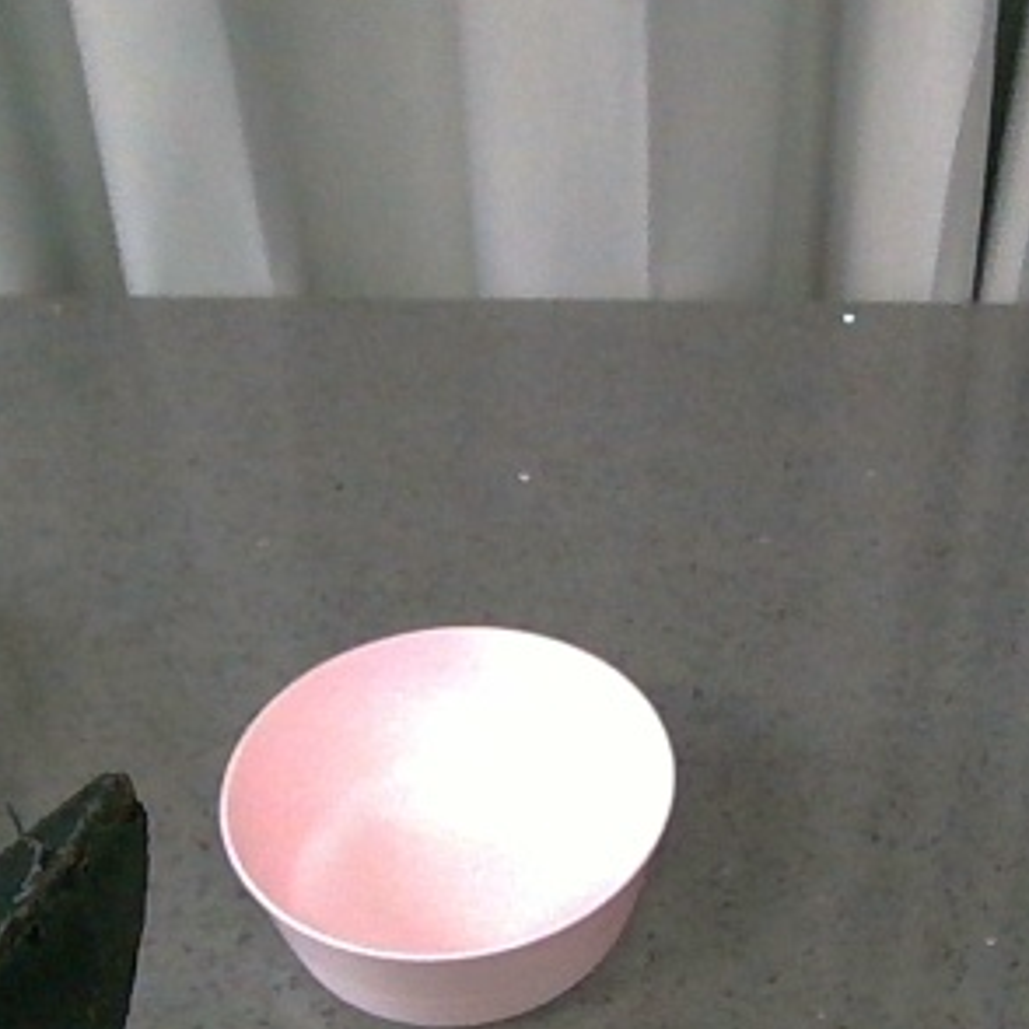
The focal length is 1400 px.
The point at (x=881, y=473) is 0 millimetres above the tabletop.
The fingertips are 235 millimetres off the tabletop.
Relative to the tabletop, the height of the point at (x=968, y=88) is 121 millimetres.
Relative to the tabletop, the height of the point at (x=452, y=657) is 38 millimetres.
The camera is 308 millimetres above the tabletop.
